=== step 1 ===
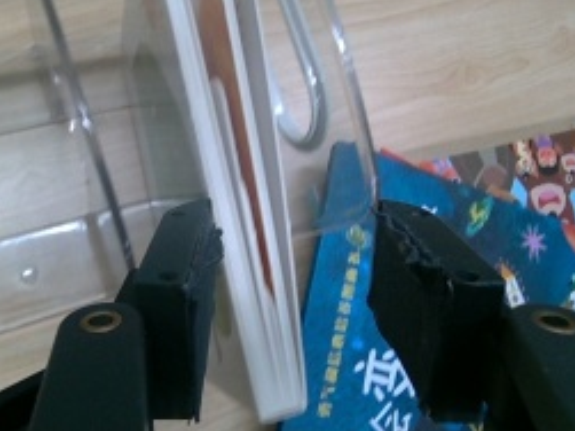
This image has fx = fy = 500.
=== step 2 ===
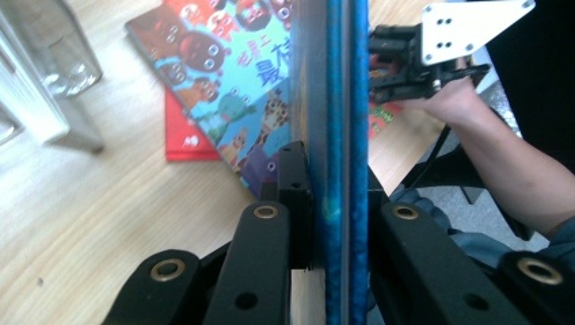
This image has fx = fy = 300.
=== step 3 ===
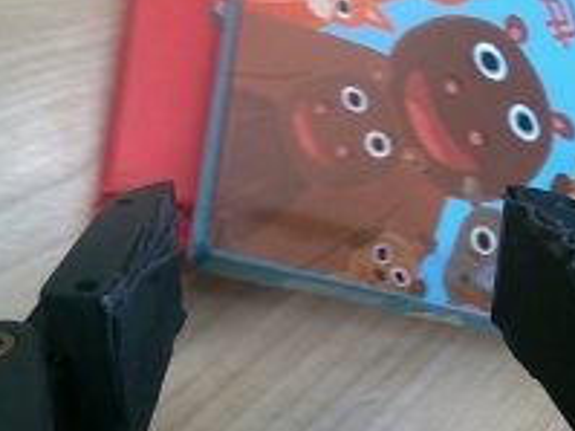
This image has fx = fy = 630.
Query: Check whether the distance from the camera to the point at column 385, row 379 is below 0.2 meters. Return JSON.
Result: {"result": true}
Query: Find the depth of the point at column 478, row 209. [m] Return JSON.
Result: {"result_m": 0.134}
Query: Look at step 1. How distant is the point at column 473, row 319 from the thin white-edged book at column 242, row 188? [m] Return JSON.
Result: {"result_m": 0.091}
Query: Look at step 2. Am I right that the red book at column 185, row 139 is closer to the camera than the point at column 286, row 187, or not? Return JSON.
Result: {"result": false}
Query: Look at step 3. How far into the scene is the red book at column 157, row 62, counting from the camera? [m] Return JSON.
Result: {"result_m": 0.119}
